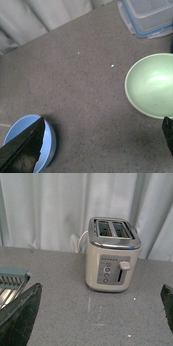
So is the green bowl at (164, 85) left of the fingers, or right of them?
right
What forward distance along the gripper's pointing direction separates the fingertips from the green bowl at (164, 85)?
about 191mm
